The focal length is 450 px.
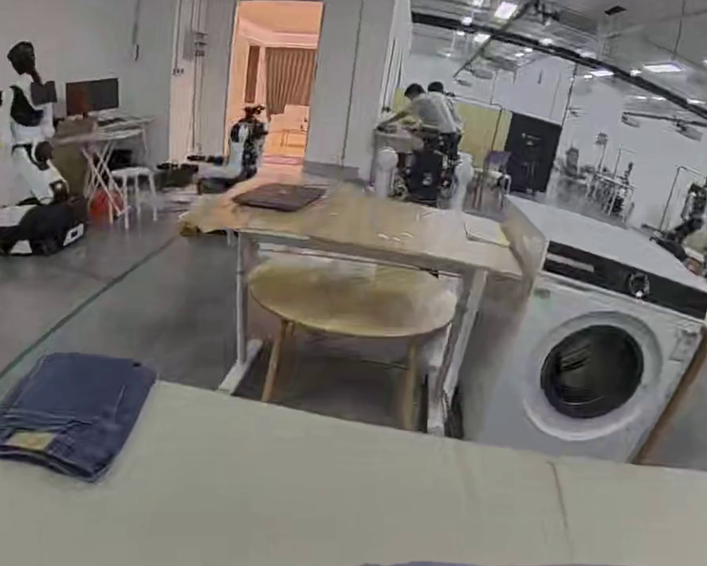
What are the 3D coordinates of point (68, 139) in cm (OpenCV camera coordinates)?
(-246.4, -142.9, 349.8)

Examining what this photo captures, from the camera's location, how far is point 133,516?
0.51 m

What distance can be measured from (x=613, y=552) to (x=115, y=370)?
933 millimetres

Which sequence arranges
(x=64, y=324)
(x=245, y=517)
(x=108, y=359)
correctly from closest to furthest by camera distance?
(x=245, y=517) < (x=108, y=359) < (x=64, y=324)

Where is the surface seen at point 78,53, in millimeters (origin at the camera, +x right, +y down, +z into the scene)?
(-2942, -2777, 4191)

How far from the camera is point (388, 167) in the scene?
2.55 m

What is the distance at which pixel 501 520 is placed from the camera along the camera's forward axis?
60.8cm

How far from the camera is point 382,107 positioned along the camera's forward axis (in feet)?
18.92

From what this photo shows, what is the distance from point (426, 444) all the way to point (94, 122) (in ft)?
16.03

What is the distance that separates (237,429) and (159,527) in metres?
0.24

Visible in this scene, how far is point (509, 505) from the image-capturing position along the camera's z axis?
2.098 ft

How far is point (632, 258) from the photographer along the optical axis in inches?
46.19

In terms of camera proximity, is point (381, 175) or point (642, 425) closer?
point (642, 425)

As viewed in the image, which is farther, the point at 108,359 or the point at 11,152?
the point at 11,152

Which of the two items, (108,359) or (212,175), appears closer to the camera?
(108,359)

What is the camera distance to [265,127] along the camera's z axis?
3336 millimetres

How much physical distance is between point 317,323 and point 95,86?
4539 mm

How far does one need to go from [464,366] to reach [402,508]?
1074mm

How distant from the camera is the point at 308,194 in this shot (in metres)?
1.60

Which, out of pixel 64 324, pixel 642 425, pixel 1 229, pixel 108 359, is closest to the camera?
pixel 108 359

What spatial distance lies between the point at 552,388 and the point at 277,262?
113.8 centimetres

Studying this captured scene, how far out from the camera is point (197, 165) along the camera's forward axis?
10.715ft

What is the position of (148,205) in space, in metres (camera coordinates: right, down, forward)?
(-1.945, -0.837, 4.155)
